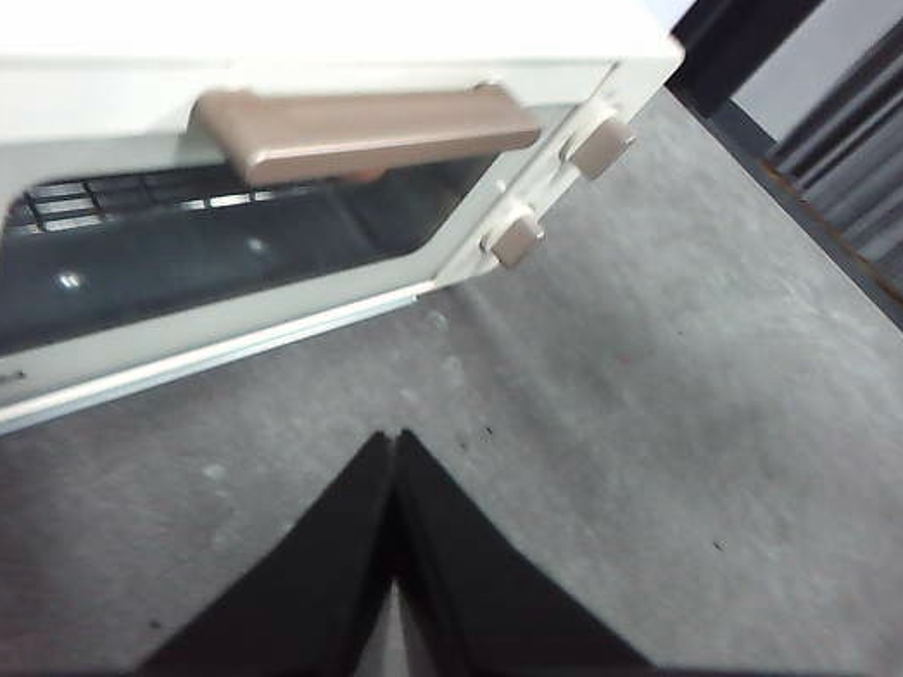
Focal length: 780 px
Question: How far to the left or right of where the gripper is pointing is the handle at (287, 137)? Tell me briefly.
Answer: 3 centimeters left or so.

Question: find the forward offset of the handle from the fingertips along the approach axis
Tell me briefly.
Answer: About 11 centimeters.

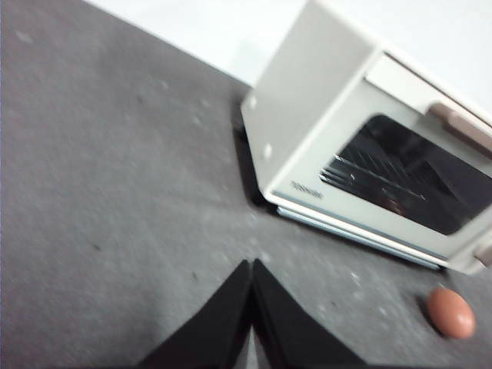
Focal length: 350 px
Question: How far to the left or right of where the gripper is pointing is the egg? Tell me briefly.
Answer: 22 centimeters right or so.

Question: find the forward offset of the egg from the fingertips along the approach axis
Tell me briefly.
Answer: About 21 centimeters.

